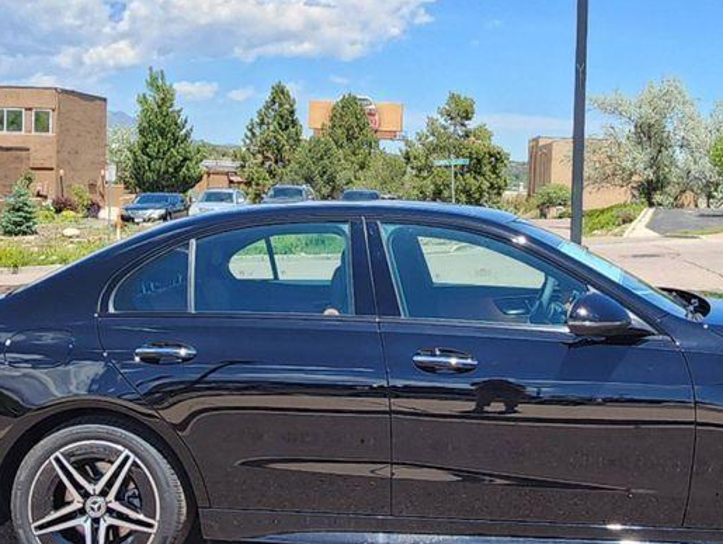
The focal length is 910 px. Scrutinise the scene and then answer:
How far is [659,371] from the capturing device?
3.39 metres

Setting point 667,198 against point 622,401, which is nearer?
point 622,401

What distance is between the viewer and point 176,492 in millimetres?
3656

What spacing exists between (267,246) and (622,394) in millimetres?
1589

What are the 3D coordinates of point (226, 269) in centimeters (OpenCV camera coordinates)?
(-56, -2, 386)

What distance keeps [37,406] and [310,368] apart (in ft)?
3.58

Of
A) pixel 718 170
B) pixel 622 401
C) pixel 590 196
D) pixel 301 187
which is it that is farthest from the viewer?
pixel 590 196

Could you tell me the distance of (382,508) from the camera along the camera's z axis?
140 inches

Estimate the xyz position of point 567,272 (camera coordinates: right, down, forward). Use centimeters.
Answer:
(84, 0, 364)

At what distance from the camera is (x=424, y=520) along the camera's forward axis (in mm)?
3560

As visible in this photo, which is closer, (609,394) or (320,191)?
(609,394)

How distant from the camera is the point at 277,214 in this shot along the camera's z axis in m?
3.93

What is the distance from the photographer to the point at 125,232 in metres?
35.6

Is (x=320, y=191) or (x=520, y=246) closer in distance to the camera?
(x=520, y=246)

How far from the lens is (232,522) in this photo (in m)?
3.68

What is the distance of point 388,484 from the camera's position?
354 cm

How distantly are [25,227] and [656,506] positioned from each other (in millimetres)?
40490

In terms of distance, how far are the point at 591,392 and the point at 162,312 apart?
5.70ft

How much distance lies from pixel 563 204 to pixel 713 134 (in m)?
10.4

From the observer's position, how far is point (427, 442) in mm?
3488

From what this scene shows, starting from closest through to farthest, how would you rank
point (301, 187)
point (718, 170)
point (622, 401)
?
point (622, 401) → point (301, 187) → point (718, 170)

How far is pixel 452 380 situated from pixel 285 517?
0.86 metres

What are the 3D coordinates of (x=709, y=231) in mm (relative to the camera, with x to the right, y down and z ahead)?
(10853, -1259, 27420)
